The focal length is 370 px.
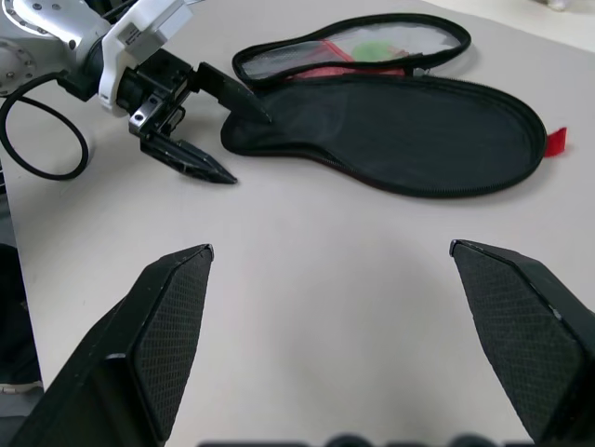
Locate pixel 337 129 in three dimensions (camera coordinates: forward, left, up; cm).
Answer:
(31.5, -3.9, 8.0)

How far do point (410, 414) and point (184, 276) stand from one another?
0.441ft

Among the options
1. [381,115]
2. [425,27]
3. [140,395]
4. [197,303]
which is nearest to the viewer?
[140,395]

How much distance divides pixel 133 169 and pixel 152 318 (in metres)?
0.276

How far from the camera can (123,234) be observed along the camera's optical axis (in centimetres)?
26.7

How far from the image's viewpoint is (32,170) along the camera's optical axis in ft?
1.000

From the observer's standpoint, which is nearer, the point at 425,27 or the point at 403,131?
the point at 403,131

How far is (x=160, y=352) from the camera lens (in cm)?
6.8

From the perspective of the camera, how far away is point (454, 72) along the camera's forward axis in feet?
1.245

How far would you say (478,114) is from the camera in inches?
12.64

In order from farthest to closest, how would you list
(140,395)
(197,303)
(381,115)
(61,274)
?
1. (381,115)
2. (61,274)
3. (197,303)
4. (140,395)

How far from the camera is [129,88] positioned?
27.1 centimetres

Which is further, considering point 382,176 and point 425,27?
point 425,27

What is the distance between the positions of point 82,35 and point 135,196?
0.120 m

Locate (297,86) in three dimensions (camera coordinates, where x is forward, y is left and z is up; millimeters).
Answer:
(367, -5, 138)

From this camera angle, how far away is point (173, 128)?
0.309 metres

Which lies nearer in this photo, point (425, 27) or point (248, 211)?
point (248, 211)

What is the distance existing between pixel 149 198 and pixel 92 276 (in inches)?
2.83

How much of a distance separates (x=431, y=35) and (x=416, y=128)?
0.197m

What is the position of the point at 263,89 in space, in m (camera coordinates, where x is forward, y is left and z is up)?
(0.369, 0.029, 0.135)

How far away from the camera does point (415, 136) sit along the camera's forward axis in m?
0.307

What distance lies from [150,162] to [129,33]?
0.108 meters

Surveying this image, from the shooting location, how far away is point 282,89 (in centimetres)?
36.4
